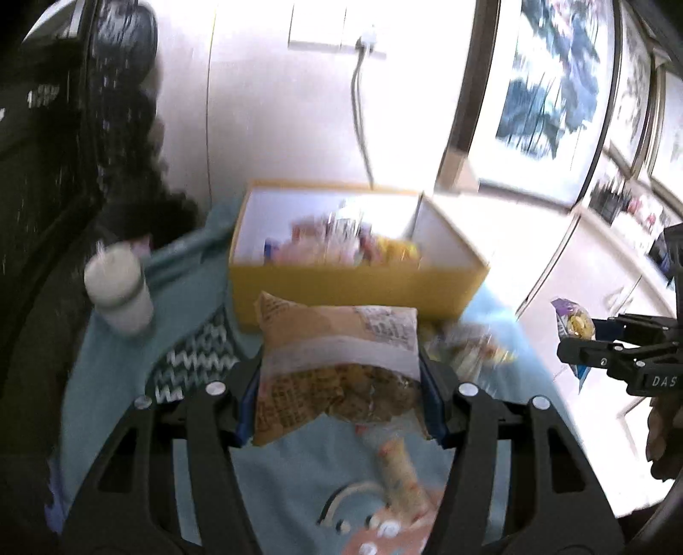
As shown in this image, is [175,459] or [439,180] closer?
[175,459]

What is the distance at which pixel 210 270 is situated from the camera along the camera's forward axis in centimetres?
38.8

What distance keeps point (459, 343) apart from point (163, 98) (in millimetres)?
609

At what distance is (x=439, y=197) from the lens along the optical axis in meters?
0.572

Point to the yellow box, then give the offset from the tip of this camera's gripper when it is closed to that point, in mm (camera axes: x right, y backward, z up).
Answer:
[354,286], offset (16, -159, 18)

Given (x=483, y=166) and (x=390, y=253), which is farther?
(x=483, y=166)

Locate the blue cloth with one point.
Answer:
(107,384)

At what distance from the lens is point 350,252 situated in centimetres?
41.9

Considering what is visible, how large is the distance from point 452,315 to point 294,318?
341mm

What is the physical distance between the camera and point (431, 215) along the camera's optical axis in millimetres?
450

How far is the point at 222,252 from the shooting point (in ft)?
1.393

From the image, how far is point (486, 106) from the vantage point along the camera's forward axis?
0.397m

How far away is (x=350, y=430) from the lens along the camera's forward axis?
247mm

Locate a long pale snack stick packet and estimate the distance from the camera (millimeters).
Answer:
(401, 478), 191 millimeters

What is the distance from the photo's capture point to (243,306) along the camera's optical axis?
0.286 meters

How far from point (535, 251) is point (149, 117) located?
119.9cm

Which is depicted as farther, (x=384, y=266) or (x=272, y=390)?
(x=384, y=266)

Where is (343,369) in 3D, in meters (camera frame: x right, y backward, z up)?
(0.001, -0.074, -0.029)

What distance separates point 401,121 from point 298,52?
0.764 feet

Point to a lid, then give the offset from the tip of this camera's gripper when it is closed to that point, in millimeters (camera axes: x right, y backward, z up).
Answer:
[120,290], offset (-246, -86, 13)

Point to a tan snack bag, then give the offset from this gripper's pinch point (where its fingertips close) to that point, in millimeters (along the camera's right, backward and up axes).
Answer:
(337, 354), offset (-1, 54, 10)

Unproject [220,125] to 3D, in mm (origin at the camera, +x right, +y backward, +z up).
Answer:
(-207, -368, 252)
